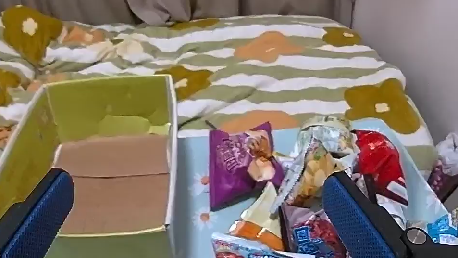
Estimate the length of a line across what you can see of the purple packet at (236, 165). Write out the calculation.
Physical span ≈ 10.4 cm
Edge pixels: (209, 170), (276, 160)
Span in pixels = sqrt((276 - 209)^2 + (170 - 160)^2) = 68 px
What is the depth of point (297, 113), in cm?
86.8
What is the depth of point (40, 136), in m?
0.459
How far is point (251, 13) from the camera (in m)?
1.619
